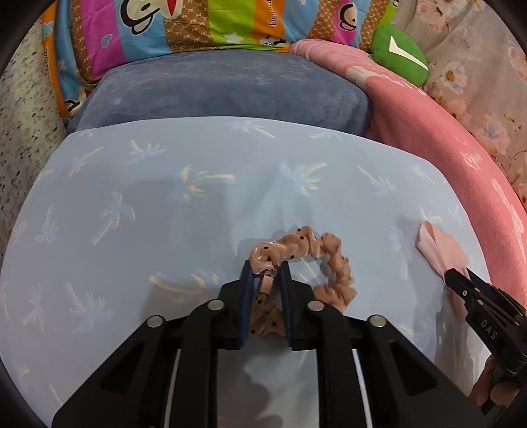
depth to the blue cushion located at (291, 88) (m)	0.366
